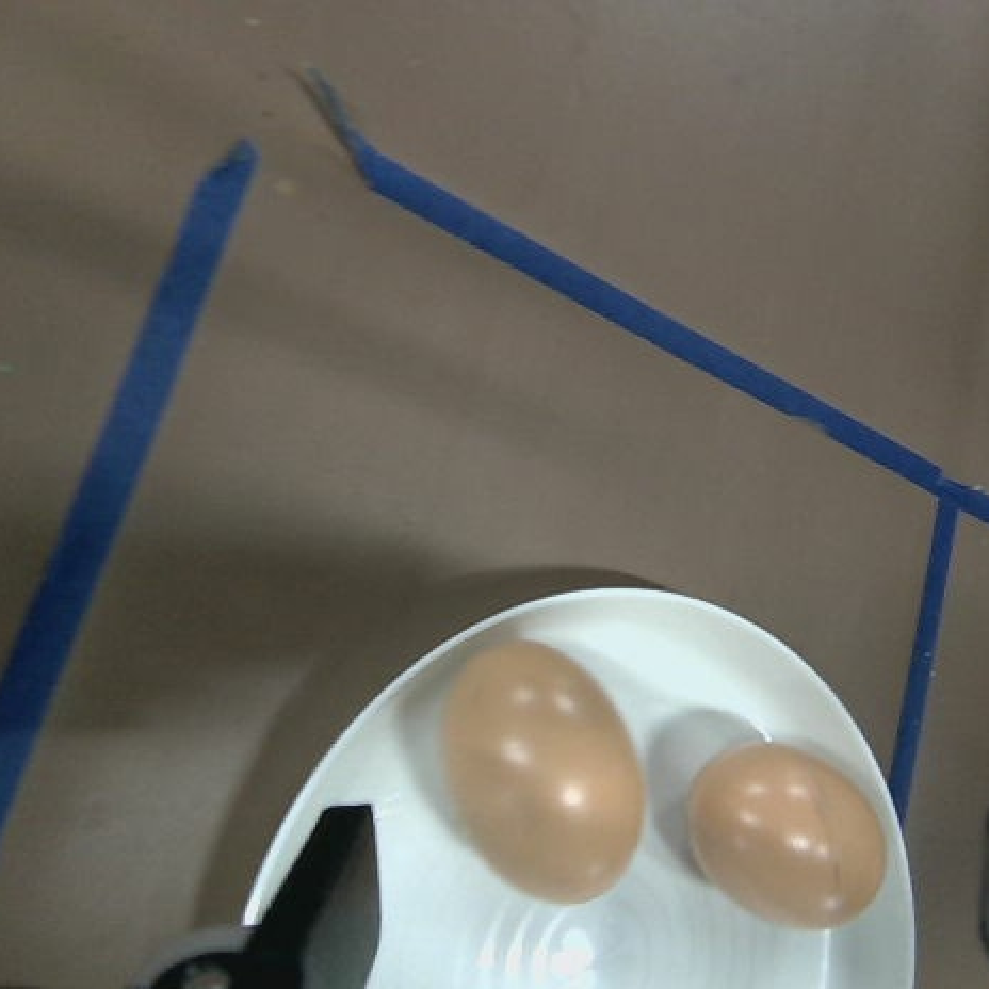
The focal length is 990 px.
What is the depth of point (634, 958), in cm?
25.5
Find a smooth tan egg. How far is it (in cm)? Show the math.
Pixel: (789, 840)
Opposite edges: (692, 788), (878, 882)
Apparent span = √((878 − 692)² + (882 − 788)²) = 208 px
True span ≈ 5.4 cm
Depth = focal length × true span ÷ apparent span = 990 × 5.4 ÷ 208 = 25.7 cm
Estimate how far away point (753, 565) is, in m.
0.29
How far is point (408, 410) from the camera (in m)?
0.24
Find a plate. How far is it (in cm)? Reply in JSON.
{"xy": [700, 683], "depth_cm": 26.8}
